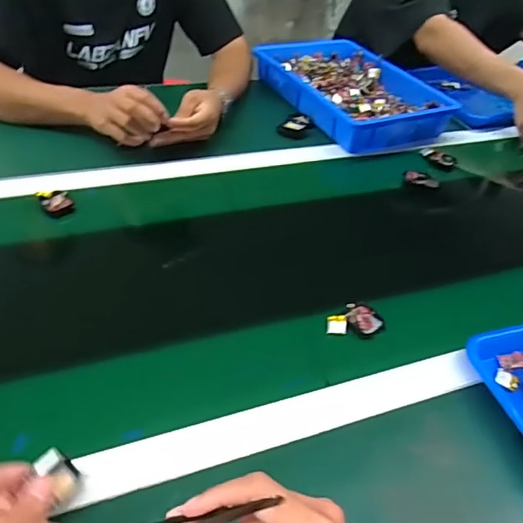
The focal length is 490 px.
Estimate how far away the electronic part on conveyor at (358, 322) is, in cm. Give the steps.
Edges: (326, 319), (384, 323)
True span: about 6.7 cm
Span in pixels = sqrt((384 - 326)^2 + (323 - 319)^2) = 58 px
Distance from the camera = focal length * true span / span in pixels = 490 * 6.7 / 58 = 56.6 cm
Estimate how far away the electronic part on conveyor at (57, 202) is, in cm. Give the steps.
Edges: (39, 203), (74, 204)
True span: about 4.8 cm
Span in pixels = sqrt((74 - 39)^2 + (204 - 203)^2) = 35 px
Distance from the camera = focal length * true span / span in pixels = 490 * 4.8 / 35 = 67.2 cm
